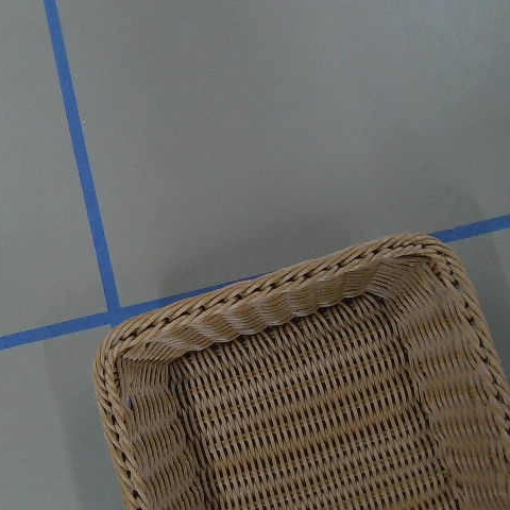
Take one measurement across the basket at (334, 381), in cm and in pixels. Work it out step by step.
Physical span ~ 25.5 cm
Opposite edges: (95, 373), (501, 371)
Span in the image = sqrt((501 - 95)**2 + (373 - 371)**2) = 406 px
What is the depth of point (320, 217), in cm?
39.0
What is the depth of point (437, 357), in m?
0.337
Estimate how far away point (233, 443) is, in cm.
35.9
